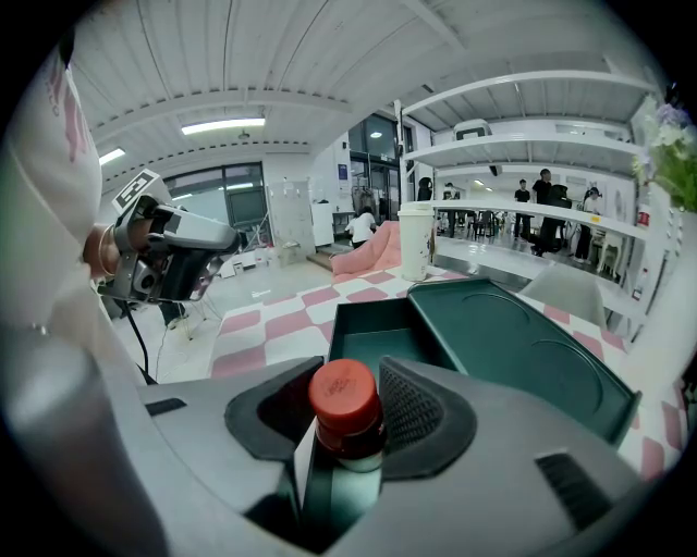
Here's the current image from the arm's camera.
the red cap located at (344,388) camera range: 8.1 centimeters
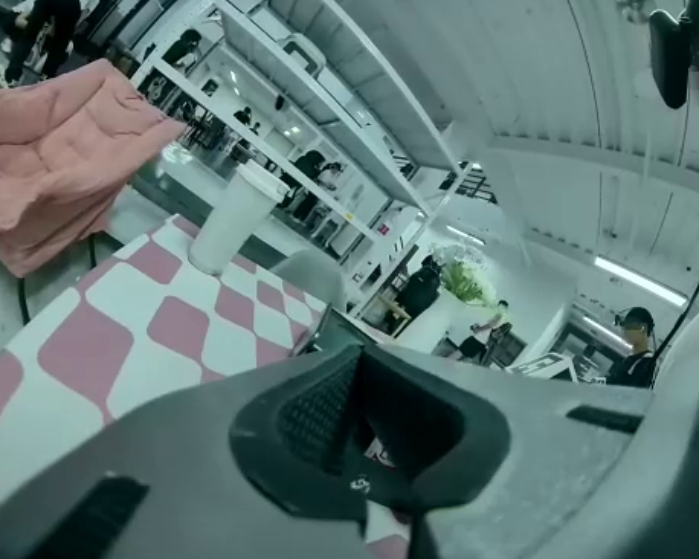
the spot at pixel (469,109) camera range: 183.4 centimeters
